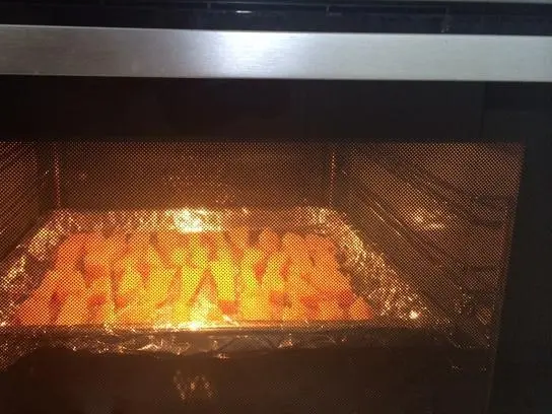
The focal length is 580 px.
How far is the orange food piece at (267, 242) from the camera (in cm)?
63.3
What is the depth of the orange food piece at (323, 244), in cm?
64.3
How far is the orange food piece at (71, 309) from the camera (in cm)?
62.4
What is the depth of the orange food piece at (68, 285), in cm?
62.0
